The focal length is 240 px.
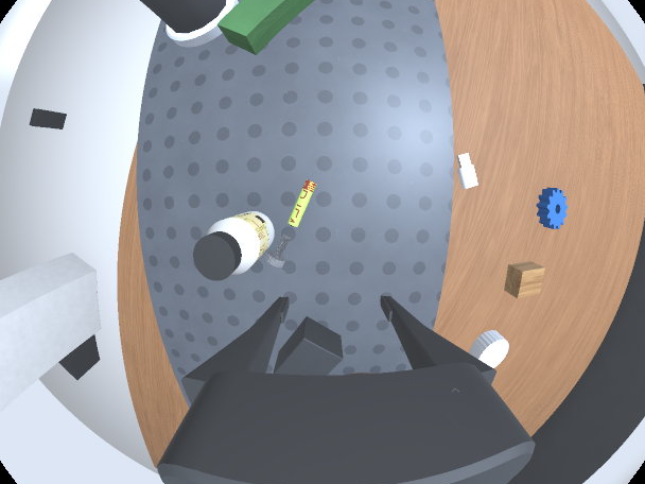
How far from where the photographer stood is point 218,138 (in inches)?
8.31

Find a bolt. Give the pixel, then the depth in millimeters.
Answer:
(277, 255), 222 millimeters

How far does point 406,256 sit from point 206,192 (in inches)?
8.39

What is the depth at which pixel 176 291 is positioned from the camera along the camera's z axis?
0.247m

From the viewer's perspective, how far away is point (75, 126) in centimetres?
88.4

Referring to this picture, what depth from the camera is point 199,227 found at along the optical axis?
23.0 cm

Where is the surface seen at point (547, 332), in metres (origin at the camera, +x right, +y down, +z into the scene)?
(0.386, 0.155, 0.266)

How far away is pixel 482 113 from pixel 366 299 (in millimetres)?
247

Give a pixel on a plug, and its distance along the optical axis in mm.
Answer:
(466, 172), 207 mm

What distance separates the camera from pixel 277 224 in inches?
9.03

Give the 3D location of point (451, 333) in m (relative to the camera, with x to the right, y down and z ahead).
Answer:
(0.161, 0.115, 0.259)

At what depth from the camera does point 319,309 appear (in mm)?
248

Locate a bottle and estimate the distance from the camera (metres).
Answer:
(232, 245), 0.143 metres

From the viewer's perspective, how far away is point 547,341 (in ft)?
0.886

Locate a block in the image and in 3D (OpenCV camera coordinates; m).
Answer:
(524, 279), at (0.238, 0.044, 0.213)

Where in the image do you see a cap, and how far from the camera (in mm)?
(490, 348), 237 mm

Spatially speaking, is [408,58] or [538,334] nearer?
[408,58]

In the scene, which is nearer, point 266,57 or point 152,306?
point 266,57

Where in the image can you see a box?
(310, 350)

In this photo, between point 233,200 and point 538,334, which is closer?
point 233,200

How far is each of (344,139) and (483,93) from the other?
0.179 meters

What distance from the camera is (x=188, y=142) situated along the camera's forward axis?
211 millimetres

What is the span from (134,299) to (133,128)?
1.214 meters
